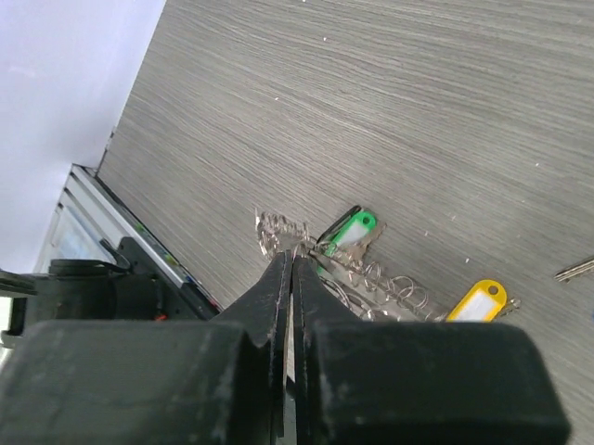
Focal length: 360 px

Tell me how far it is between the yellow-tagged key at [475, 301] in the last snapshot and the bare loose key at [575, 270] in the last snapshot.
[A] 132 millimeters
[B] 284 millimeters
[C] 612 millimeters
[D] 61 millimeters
D
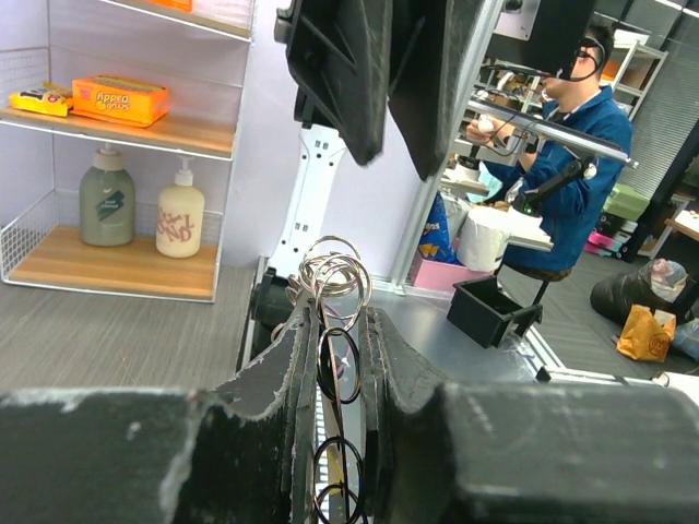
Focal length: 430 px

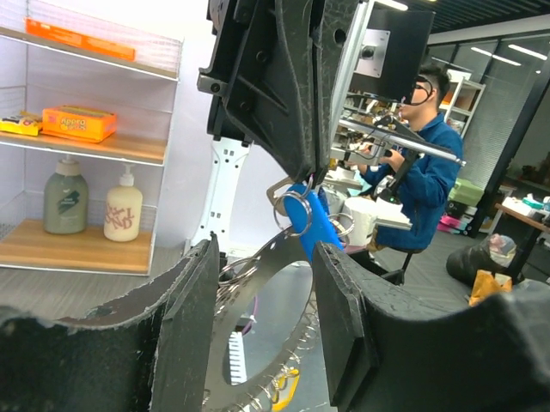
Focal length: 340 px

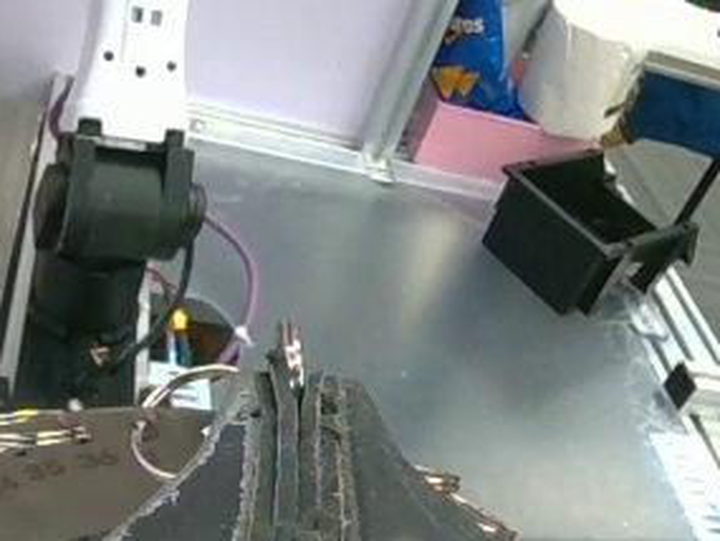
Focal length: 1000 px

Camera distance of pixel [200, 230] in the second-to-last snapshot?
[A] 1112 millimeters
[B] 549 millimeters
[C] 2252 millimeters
B
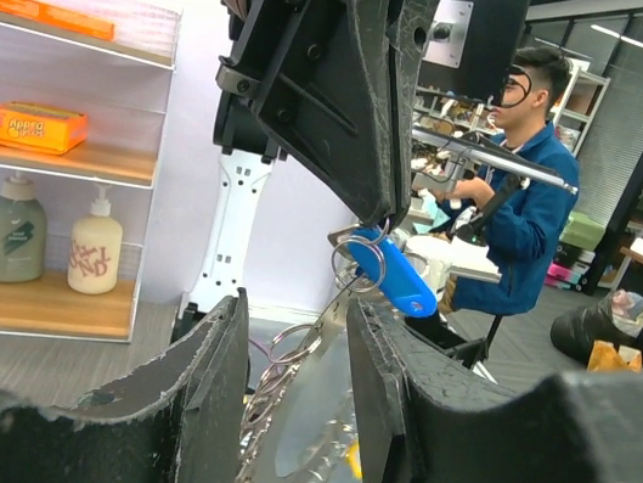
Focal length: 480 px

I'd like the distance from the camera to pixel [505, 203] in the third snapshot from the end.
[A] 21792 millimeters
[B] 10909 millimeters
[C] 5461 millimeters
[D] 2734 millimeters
D
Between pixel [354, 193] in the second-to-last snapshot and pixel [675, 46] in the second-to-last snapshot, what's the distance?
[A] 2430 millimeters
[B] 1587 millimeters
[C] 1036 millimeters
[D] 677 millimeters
D
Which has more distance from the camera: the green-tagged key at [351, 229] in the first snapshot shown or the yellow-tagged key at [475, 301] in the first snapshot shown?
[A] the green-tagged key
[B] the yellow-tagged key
A
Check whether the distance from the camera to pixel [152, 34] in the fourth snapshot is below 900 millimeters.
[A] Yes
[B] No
A
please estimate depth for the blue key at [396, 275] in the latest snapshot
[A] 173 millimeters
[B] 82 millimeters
A
